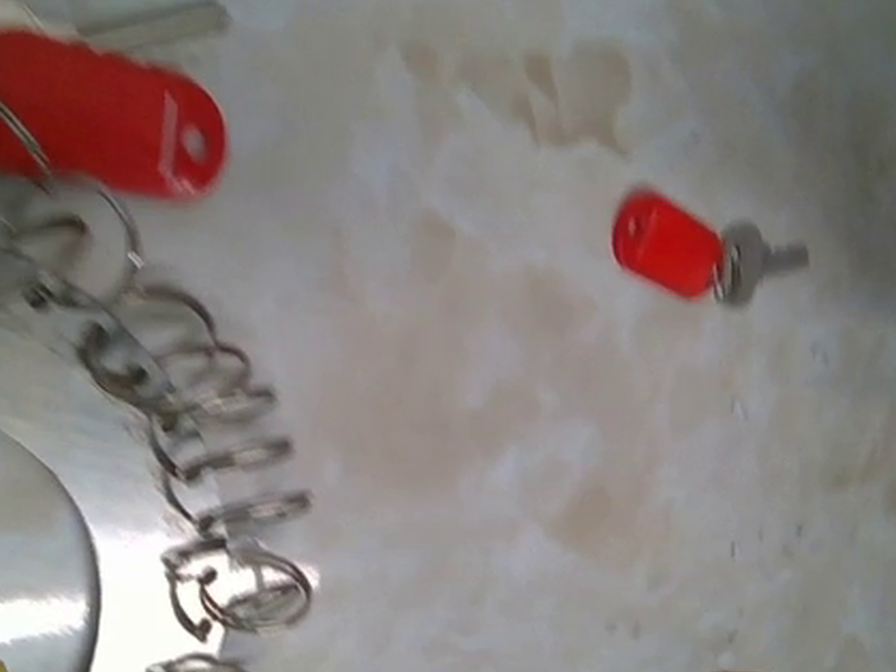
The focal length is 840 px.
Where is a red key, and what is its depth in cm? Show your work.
Position in the image: (118, 120)
Endpoints: (73, 172), (97, 52)
Size in pixels = √((97 - 73)² + (172 - 52)²) = 122 px
Actual size ≈ 1.9 cm
Depth = focal length · actual size / size in pixels = 840 · 1.9 / 122 = 13.1 cm
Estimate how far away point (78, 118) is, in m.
0.134
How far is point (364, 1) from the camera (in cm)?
16.9
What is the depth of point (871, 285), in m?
0.319
